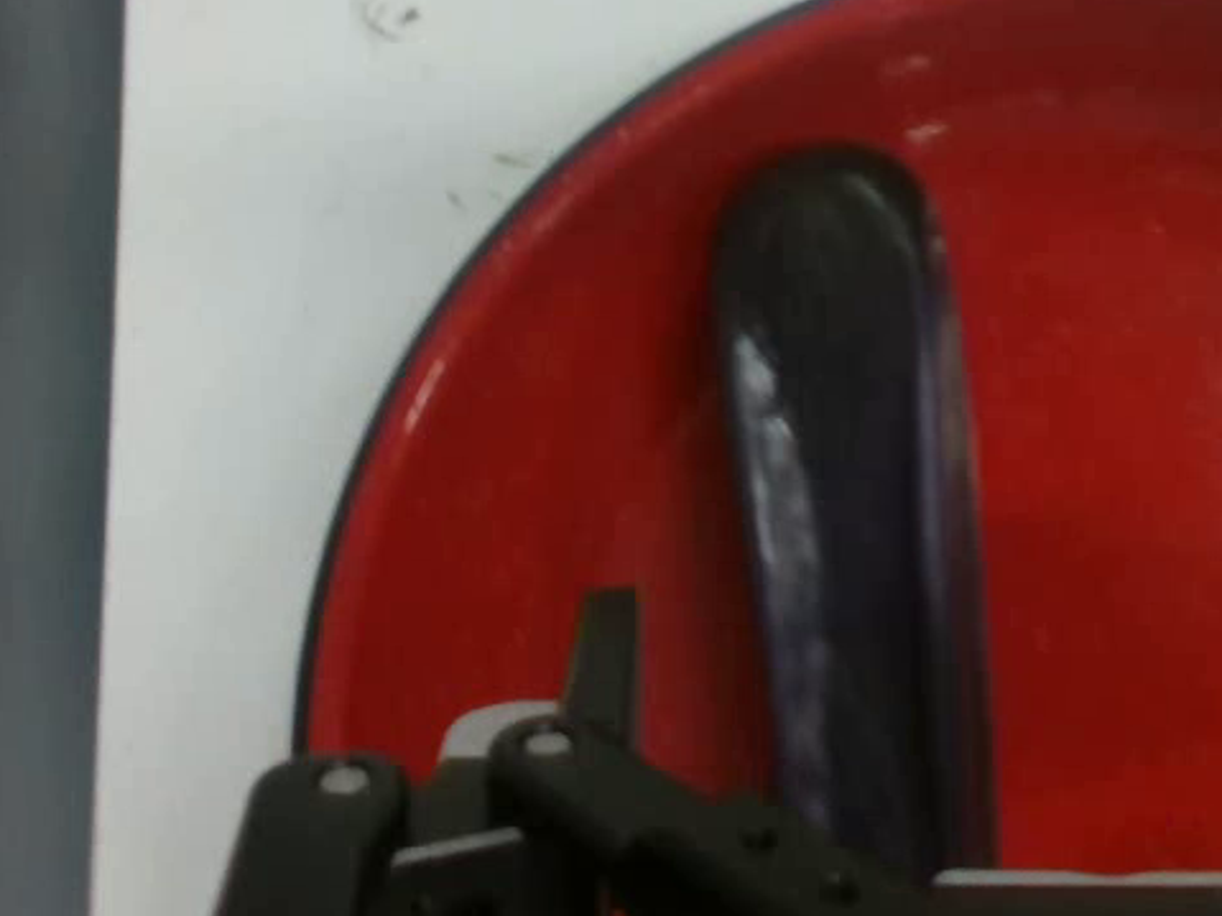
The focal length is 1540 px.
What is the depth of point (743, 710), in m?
0.261
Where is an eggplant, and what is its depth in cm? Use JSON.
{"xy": [840, 511], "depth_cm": 23.4}
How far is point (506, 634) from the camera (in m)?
0.271
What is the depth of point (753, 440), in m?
0.241
